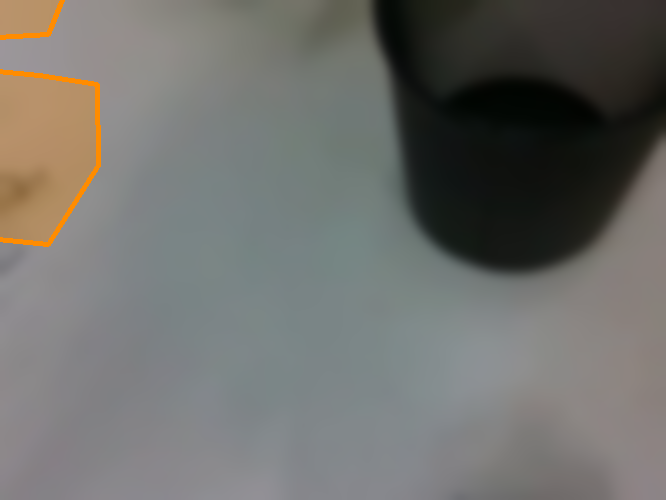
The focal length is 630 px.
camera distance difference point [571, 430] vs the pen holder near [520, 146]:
0.065 metres
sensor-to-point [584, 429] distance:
0.210 metres
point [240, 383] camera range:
0.235 metres
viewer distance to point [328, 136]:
0.265 metres
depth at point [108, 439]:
0.236 metres
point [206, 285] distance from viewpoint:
0.251 metres
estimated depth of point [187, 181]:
0.269 metres
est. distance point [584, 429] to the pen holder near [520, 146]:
0.112 metres
